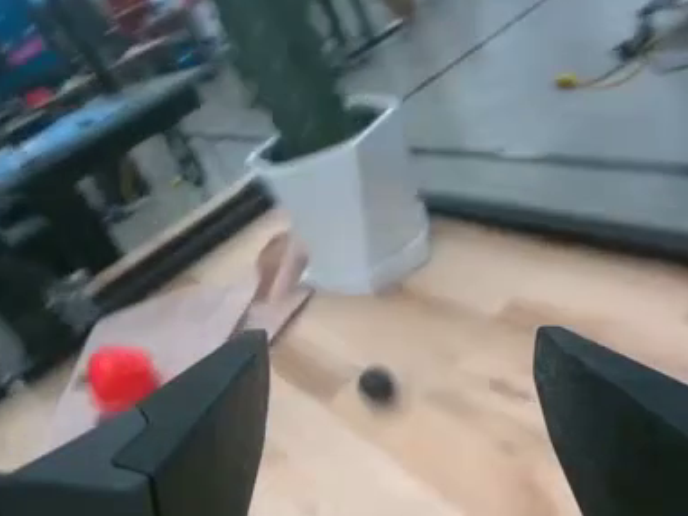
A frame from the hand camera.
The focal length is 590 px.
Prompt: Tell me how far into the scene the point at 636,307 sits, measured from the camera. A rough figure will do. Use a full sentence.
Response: The camera sees the point at 636,307 at a depth of 16 inches.

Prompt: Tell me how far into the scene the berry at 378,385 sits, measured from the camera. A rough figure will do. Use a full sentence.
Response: The camera sees the berry at 378,385 at a depth of 16 inches.

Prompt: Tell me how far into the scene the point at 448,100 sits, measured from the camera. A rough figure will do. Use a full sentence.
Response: The camera sees the point at 448,100 at a depth of 139 inches.

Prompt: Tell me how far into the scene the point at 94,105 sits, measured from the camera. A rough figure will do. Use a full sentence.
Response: The camera sees the point at 94,105 at a depth of 53 inches.

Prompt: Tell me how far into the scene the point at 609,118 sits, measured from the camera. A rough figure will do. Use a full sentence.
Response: The camera sees the point at 609,118 at a depth of 100 inches.

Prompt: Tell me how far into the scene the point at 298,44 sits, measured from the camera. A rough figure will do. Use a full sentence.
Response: The camera sees the point at 298,44 at a depth of 18 inches.

